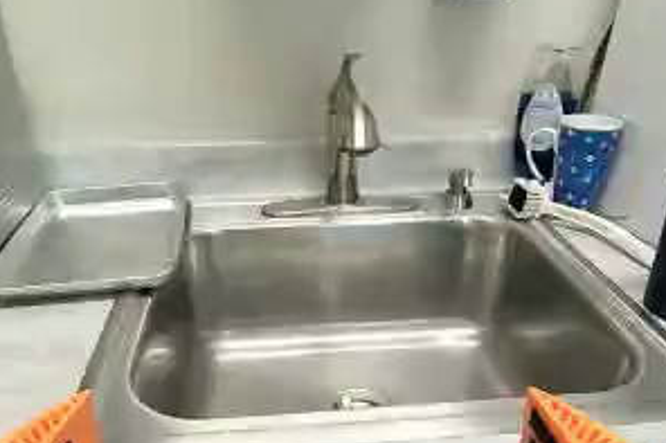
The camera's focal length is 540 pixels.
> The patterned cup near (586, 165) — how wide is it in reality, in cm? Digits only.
7.7
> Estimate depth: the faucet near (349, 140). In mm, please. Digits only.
619
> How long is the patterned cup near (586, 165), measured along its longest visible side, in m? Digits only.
0.139
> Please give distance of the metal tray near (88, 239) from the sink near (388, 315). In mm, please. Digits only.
488
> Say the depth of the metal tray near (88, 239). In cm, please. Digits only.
78.5
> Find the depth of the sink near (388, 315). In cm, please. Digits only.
90.7
